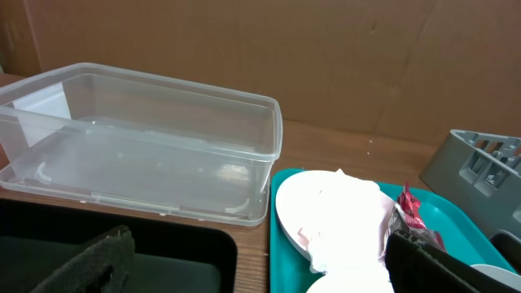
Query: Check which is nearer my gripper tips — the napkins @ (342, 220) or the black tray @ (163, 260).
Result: black tray
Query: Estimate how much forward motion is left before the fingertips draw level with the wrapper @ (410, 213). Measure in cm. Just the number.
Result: 19.1
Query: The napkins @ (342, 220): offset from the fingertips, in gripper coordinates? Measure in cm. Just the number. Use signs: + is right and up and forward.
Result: (10.9, -17.1, 20.4)
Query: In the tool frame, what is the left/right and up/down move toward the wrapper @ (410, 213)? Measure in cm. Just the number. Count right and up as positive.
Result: (18.9, -14.9)
